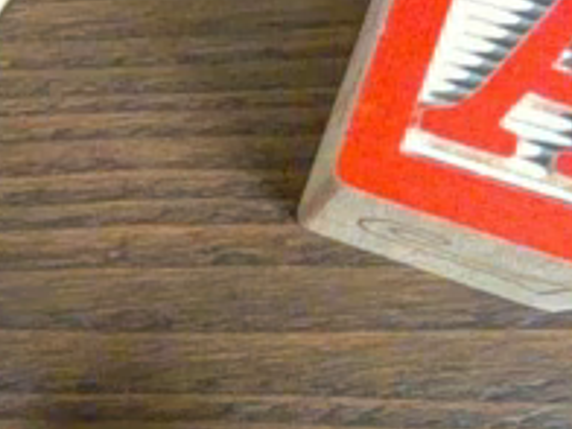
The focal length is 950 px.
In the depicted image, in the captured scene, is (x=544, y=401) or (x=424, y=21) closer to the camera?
(x=424, y=21)

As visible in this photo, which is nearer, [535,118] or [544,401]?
[535,118]

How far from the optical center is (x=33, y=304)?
107mm

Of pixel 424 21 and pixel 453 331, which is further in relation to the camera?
pixel 453 331

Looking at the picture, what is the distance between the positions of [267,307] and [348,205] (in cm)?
2.6

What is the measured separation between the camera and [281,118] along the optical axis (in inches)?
4.43

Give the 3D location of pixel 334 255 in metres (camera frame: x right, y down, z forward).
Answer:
(0.005, 0.005, 0.111)

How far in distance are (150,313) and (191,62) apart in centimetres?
2.9

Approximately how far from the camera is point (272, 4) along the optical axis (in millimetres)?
114

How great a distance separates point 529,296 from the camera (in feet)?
0.34

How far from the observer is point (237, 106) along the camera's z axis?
112 millimetres

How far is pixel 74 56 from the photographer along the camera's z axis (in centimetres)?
11.2

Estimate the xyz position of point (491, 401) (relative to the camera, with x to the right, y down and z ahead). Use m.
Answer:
(0.022, 0.021, 0.110)

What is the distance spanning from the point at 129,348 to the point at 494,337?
41mm

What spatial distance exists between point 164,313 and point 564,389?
4.5 centimetres

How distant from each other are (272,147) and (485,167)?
0.117ft

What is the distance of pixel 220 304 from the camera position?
4.30 inches

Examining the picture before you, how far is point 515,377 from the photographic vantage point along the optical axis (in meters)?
0.11

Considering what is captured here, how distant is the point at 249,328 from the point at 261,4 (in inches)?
1.47

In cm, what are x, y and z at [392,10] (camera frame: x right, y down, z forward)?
(0.8, -1.6, 8.2)

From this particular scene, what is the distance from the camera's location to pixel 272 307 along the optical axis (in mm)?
110
